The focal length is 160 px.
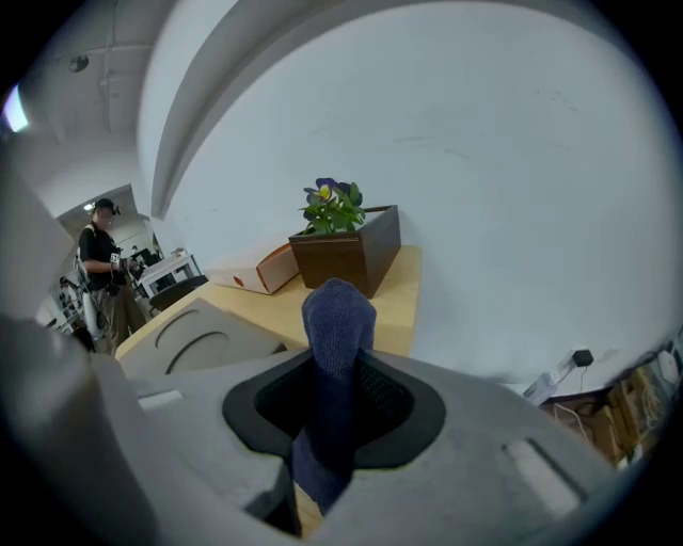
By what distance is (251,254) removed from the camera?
335mm

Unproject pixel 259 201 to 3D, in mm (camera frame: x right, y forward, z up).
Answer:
(-279, 506, 245)

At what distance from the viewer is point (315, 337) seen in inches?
3.76

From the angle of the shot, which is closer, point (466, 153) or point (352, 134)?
point (466, 153)

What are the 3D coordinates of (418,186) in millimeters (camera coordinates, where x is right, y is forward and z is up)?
(159, 282, 170)

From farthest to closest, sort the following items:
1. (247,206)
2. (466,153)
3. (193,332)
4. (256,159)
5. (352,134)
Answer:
(247,206)
(256,159)
(352,134)
(466,153)
(193,332)

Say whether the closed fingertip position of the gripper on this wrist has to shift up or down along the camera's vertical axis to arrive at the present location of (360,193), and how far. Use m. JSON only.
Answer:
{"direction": "up", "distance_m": 0.177}

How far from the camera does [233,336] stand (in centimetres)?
13.1

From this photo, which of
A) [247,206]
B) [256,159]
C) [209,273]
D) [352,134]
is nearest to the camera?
[352,134]

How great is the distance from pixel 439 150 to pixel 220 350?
0.434m

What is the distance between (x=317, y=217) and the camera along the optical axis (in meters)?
0.227

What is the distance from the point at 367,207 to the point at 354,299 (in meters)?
0.305

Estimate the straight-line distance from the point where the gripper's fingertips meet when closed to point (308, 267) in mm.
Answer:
161

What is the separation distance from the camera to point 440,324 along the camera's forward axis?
396mm

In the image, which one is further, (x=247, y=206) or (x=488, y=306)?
(x=247, y=206)

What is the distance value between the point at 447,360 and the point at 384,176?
1.898 feet

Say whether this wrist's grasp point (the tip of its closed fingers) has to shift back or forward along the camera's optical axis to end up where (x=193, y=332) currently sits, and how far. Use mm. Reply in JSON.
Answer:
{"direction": "forward", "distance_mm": 40}

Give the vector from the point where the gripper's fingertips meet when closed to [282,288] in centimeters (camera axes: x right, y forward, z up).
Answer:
(-10.5, 19.8, 1.8)

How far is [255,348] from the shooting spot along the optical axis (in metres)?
0.115

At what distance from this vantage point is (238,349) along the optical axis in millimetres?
116

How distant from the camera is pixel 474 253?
0.283 meters

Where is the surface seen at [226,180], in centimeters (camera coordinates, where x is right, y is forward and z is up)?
(-47.2, 54.3, 37.8)

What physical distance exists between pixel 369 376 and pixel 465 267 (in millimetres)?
353

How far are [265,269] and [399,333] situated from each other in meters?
0.233

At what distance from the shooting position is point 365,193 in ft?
1.120

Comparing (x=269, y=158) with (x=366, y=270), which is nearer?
(x=366, y=270)

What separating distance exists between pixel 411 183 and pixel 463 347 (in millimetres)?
476
